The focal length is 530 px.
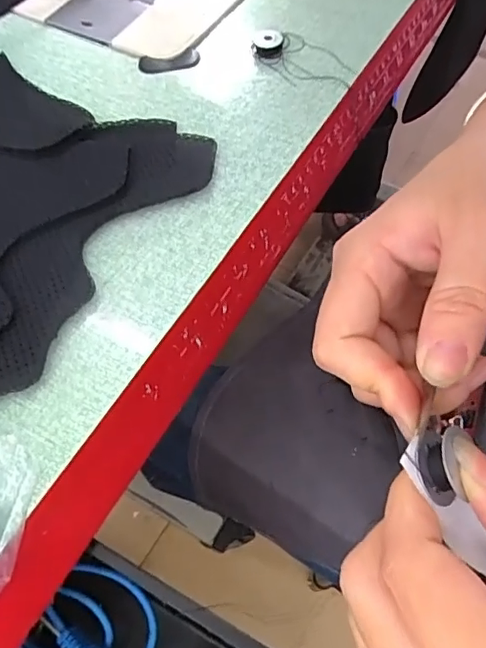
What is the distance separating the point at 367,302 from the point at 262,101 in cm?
22.7

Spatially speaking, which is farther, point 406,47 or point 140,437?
point 406,47

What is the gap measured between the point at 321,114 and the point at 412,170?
115.7cm

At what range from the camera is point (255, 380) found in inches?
19.22

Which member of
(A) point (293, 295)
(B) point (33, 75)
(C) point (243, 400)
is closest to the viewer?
(B) point (33, 75)

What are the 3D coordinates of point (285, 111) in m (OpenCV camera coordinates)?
(0.028, -0.139, 0.350)

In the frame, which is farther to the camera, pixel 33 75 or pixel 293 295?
pixel 293 295

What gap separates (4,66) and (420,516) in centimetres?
39.3

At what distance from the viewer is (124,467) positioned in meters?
0.263

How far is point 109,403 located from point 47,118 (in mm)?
197

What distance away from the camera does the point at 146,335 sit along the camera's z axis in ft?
0.888

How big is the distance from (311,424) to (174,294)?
8.56 inches

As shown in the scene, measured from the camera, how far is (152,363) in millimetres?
267

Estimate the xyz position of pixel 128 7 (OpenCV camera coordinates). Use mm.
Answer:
(-85, -236, 405)

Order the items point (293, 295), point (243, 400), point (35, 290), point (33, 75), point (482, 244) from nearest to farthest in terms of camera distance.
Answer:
point (482, 244) < point (35, 290) < point (33, 75) < point (243, 400) < point (293, 295)

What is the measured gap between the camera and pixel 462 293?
163 millimetres

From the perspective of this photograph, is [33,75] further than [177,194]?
Yes

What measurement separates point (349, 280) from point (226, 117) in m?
0.213

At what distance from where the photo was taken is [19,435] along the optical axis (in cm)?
24.7

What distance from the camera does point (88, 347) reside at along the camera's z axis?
0.882ft

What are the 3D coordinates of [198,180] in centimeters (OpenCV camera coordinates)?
(-2.5, -8.4, 31.4)

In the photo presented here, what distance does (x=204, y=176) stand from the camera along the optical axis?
31.5 cm

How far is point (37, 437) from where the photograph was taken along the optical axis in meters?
0.246
